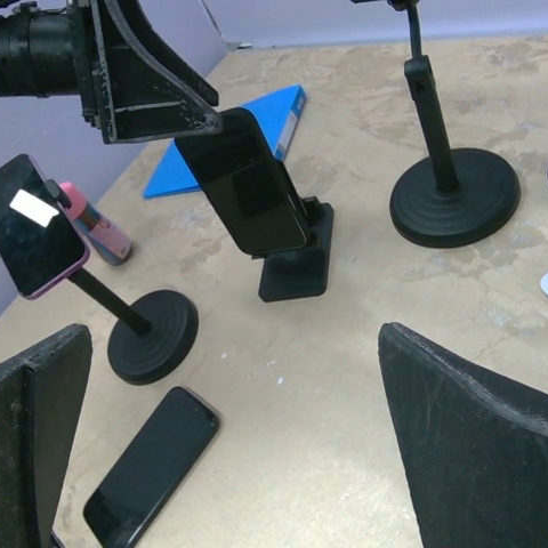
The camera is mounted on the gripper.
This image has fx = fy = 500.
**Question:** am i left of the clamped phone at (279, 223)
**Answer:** yes

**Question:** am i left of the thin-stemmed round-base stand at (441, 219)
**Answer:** yes

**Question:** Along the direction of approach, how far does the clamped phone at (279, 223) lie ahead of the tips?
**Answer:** 0.246 meters

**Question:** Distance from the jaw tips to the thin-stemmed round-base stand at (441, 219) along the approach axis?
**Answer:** 0.235 meters

